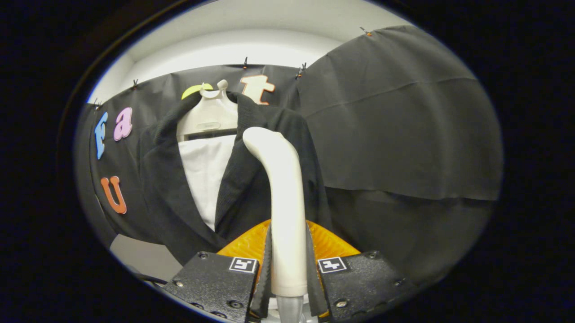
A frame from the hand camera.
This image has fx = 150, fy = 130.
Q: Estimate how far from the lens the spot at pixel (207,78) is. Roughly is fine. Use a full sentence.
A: The camera depth at the spot at pixel (207,78) is 51 cm.
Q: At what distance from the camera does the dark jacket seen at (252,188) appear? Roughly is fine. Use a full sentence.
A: The camera is separated from the dark jacket seen at (252,188) by 21 cm.
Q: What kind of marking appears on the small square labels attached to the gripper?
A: Black-and-white fiducial-style patterns
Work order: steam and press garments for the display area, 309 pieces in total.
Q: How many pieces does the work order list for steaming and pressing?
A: 309 pieces
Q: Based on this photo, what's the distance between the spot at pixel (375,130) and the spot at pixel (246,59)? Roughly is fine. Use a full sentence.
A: As the crow flies, the spot at pixel (375,130) to the spot at pixel (246,59) is 77 cm.
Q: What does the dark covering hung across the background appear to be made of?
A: Black fabric or sheeting
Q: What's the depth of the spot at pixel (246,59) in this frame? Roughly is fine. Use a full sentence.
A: The spot at pixel (246,59) has a depth from the camera of 56 cm.
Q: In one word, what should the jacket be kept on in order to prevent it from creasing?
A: Hanger
